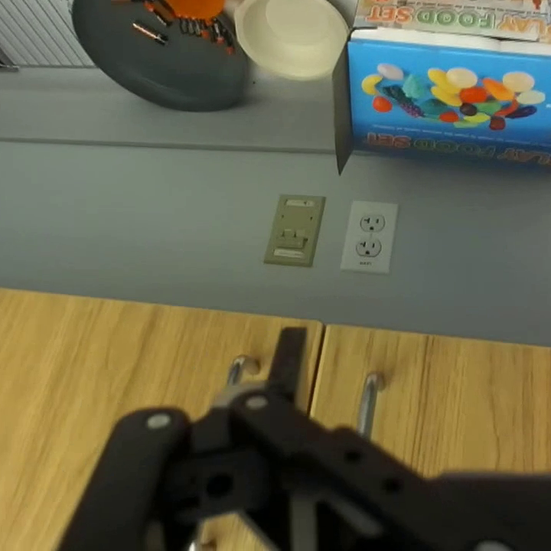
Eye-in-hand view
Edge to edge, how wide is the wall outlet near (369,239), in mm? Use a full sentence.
The span of the wall outlet near (369,239) from edge to edge is 67 mm.
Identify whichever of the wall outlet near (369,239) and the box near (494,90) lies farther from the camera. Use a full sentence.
In terms of distance to the camera, between the wall outlet near (369,239) and the box near (494,90) the larger belongs to the wall outlet.
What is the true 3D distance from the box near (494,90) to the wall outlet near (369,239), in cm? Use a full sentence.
The box near (494,90) and the wall outlet near (369,239) are 27.1 cm apart.
